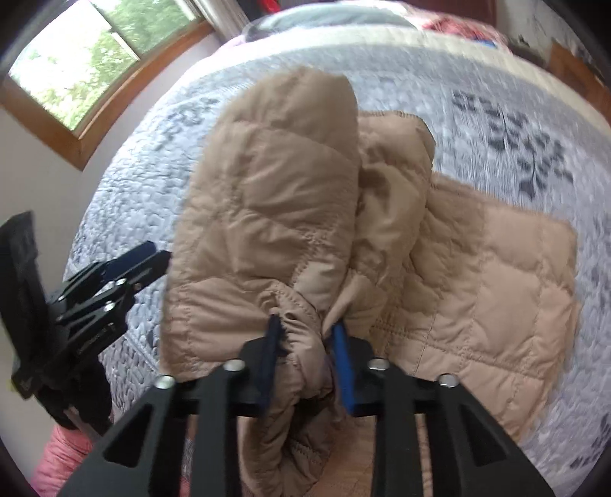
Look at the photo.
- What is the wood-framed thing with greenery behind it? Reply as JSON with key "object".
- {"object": "window"}
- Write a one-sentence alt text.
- A gripper reaches towards a tan quilted garment lying on a patterned grey bedspread.
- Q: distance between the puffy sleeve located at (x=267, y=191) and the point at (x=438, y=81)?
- 33.6cm
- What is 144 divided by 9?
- 16
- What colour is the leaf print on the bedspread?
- Dark grey
